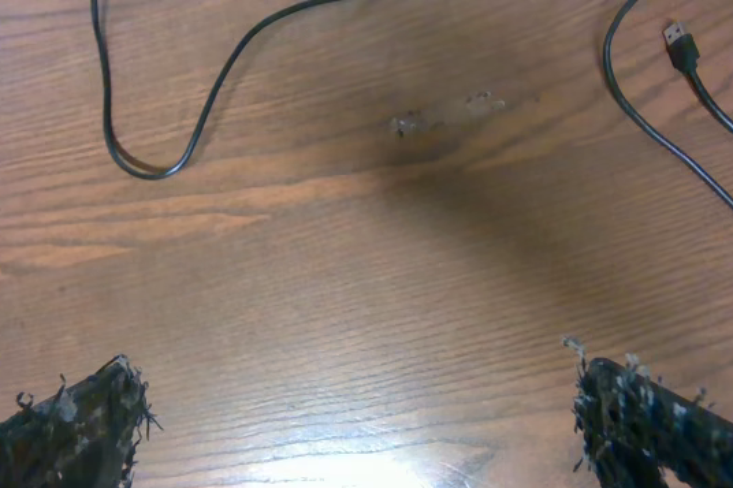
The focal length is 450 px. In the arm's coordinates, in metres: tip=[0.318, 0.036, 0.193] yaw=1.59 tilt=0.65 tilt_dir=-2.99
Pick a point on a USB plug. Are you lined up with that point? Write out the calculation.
USB plug: pixel (680, 40)
Spot straight below the gripper: (378, 363)
Offset right in the image ≈ 0.207 m
Offset up in the image ≈ 0.214 m
Image right, in the arm's axes = (cos(yaw), sin(yaw)) = (cos(1.59), sin(1.59)) = (-0.019, 1.000)
Image up, in the arm's axes = (-sin(yaw), cos(yaw)) = (-1.000, -0.019)
Move = offset right × image right + offset up × image up = 0.207 × (-0.019, 1.000) + 0.214 × (-1.000, -0.019) = (-0.218, 0.203) m
Goal = tip + move = (0.318, 0.036) + (-0.218, 0.203) = (0.100, 0.239) m
Distance to move = √((-0.218)² + 0.203²) = 0.298 m
Lined up (within 0.02 m)? 0.298 ≥ 0.02, so no
